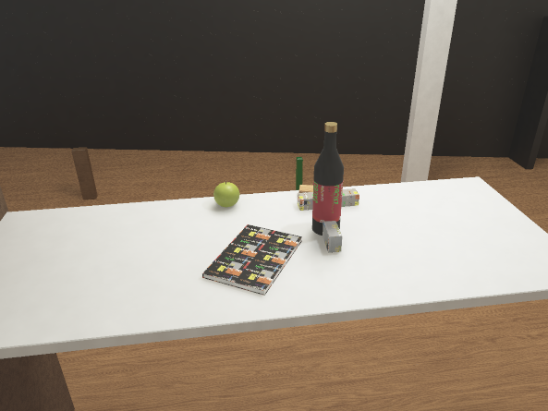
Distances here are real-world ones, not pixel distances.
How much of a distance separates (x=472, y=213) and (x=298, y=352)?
1069 millimetres

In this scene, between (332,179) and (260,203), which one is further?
(260,203)

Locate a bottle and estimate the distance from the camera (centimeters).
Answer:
(327, 182), 116.0 centimeters

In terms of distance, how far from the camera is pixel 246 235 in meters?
1.223

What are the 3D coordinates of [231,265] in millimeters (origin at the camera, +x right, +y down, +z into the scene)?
(-102, 144, 1108)

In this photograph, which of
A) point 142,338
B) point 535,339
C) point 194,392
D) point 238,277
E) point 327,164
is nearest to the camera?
point 142,338

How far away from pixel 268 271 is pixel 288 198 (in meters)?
0.387

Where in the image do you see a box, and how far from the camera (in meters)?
[332, 236], 1.149 meters

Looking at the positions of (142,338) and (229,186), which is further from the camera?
(229,186)

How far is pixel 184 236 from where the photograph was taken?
4.079 ft

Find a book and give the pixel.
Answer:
(253, 259)

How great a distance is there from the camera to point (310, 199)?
1.345 meters

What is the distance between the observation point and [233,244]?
1.186m

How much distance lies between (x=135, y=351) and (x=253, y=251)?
1.208 meters

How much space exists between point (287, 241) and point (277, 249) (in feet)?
0.149

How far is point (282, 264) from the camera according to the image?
1.109 metres

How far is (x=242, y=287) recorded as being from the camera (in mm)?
1053

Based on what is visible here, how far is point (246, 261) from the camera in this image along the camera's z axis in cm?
112.0

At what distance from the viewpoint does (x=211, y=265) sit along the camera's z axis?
3.637 feet

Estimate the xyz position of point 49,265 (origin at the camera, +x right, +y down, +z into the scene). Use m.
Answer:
(-0.551, 0.148, 1.139)
